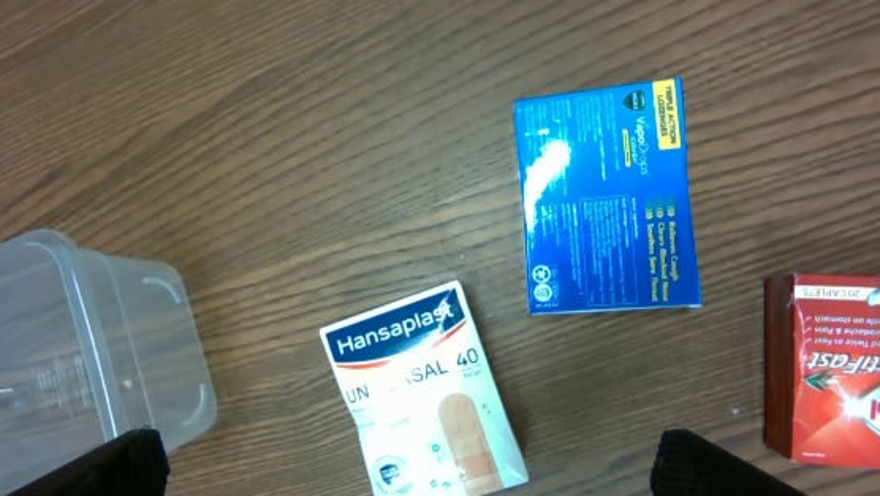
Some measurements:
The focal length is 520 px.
Question: Would cropping away the left half of the photo leave the red box seen at 838,317 in it?
Answer: Yes

Question: Suppose a robot drags the red box seen at 838,317 a little to the left. Relative to the image, is that toward the centre or away from the centre?
Answer: Toward the centre

